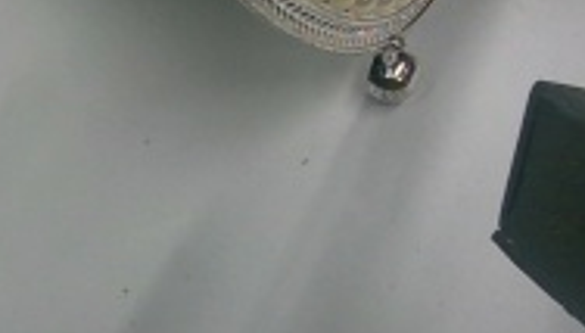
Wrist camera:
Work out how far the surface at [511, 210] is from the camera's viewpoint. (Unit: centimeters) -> I'd estimate 9.7 cm.
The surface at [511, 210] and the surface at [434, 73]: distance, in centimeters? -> 7.6 cm
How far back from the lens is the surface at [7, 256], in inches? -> About 5.6 in.
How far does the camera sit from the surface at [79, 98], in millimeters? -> It's about 161 mm away.
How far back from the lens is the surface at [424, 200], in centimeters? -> 15.3 cm from the camera.
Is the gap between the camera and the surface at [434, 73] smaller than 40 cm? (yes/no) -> Yes.
